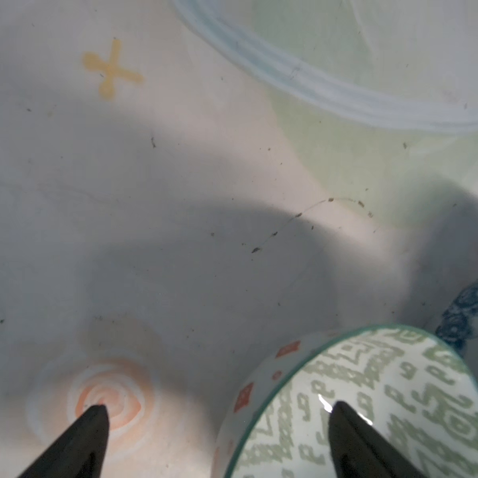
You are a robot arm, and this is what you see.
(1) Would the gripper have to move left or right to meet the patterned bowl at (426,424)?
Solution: Right for the patterned bowl at (426,424).
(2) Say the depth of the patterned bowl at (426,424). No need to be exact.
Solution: Roughly 5 in from the viewpoint.
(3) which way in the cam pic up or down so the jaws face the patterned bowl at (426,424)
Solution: Down, as the camera sees it.
